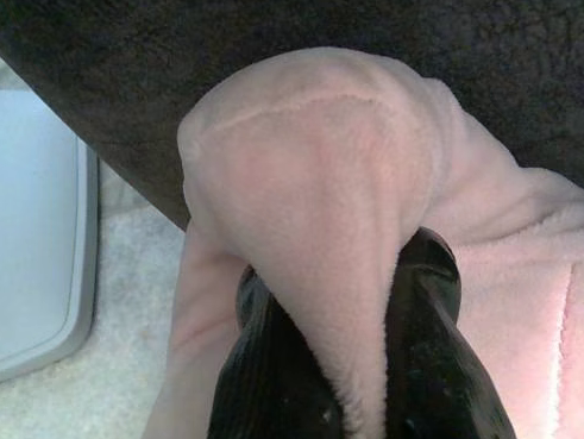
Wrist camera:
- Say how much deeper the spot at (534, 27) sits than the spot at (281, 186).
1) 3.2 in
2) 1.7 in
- 2
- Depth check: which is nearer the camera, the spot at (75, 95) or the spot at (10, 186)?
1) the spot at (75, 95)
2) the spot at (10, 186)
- 1
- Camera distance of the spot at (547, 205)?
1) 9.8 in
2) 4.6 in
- 2
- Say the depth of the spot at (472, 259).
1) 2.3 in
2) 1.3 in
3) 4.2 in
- 3
